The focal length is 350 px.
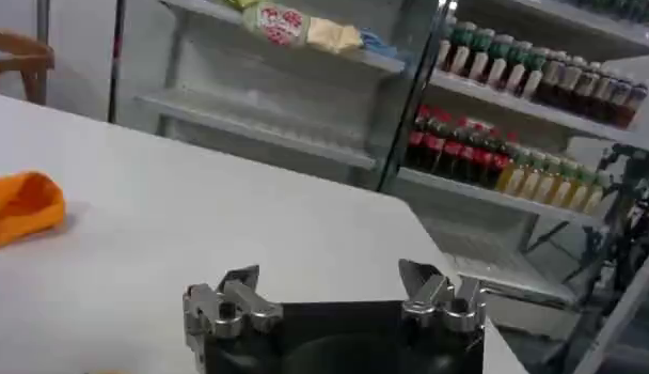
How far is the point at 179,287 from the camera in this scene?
306 mm

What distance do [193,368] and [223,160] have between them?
461mm

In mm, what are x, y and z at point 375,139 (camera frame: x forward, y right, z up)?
(1477, 210, 196)

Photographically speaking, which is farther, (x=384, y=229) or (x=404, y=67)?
(x=404, y=67)

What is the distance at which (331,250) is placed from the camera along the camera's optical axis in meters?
0.453

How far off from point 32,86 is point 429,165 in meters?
1.631

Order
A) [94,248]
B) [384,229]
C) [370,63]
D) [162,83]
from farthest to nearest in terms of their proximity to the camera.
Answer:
1. [162,83]
2. [370,63]
3. [384,229]
4. [94,248]

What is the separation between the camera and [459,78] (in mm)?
1289

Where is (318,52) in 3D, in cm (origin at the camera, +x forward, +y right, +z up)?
(156.1, -2.6, 58.4)

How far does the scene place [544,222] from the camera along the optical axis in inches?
72.38

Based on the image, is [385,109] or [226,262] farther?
[385,109]

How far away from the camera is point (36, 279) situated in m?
0.270

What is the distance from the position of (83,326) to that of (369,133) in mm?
1450

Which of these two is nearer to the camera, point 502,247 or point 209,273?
point 209,273

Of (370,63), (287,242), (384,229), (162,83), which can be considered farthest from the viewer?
(162,83)

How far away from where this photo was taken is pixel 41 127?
556 millimetres

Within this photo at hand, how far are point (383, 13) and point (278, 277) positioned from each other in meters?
1.472

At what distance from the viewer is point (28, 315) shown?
238 mm

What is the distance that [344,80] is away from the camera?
1601mm

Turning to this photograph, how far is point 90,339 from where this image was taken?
235 millimetres

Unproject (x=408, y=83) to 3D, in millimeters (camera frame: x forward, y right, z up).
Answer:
(1200, 282, 346)

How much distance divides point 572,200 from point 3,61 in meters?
2.236

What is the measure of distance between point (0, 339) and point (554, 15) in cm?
155.0
